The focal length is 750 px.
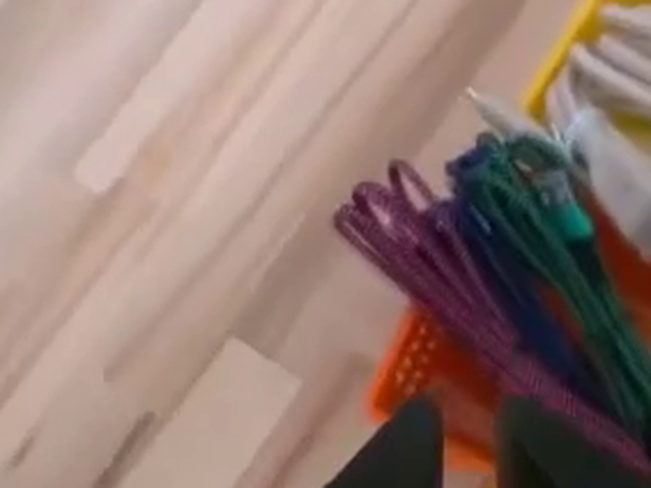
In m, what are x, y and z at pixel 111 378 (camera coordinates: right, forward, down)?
(-0.100, 0.360, 0.064)

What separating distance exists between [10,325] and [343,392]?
0.543 feet

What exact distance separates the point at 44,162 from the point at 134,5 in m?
0.10

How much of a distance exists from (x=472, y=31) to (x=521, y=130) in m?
0.15

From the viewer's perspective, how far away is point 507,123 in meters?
0.27

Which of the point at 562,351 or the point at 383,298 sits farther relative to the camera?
the point at 383,298

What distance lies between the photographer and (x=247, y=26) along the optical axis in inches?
16.10

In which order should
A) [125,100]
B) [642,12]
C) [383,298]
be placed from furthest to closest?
1. [125,100]
2. [383,298]
3. [642,12]

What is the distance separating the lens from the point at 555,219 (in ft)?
0.81

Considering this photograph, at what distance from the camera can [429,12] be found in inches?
15.70

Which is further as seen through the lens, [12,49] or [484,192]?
[12,49]

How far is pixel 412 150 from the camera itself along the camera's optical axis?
376 millimetres

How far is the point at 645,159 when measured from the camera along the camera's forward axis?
22.7 centimetres

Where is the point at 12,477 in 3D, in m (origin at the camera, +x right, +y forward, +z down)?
(-0.144, 0.352, 0.108)

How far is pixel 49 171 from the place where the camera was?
397 millimetres

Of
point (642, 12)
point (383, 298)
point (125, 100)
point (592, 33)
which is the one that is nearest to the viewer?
point (642, 12)

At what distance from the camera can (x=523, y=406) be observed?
9.8 centimetres

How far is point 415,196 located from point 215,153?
15.7 cm

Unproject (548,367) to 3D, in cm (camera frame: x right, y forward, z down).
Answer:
(8.3, 26.8, 4.6)

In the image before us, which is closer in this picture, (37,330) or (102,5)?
(37,330)

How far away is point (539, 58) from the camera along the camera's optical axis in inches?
15.06

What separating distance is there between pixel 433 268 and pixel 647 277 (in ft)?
0.37

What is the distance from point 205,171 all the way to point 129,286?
2.69 inches
